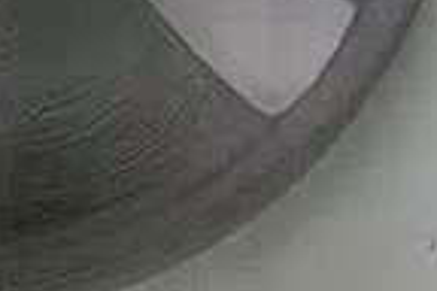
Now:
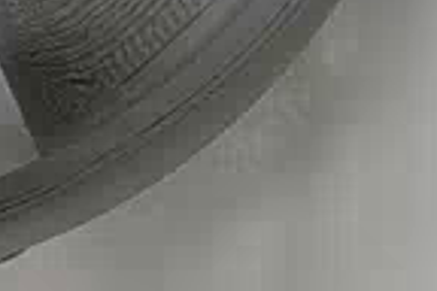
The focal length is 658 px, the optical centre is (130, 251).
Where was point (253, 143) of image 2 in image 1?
hidden
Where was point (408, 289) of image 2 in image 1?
out of view
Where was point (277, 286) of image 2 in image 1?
out of view
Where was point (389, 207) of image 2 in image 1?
out of view
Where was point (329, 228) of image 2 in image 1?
out of view
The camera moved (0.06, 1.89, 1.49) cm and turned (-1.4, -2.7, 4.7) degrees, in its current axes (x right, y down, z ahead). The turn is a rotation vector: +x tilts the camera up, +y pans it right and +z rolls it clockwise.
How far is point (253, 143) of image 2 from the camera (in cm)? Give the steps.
Same point in image 1: hidden, so can't triangulate
Estimated depth ≈ 20.2 cm
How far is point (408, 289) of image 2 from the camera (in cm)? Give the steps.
Same point in image 1: out of view, so can't triangulate
Estimated depth ≈ 19.9 cm
